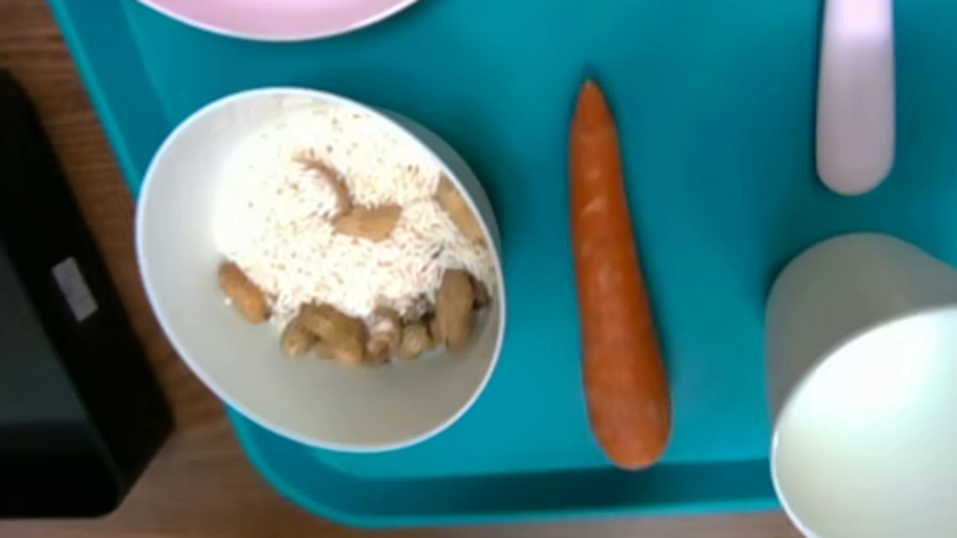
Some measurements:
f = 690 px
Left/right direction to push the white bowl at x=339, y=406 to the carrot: right.
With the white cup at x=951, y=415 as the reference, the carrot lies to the left in the picture.
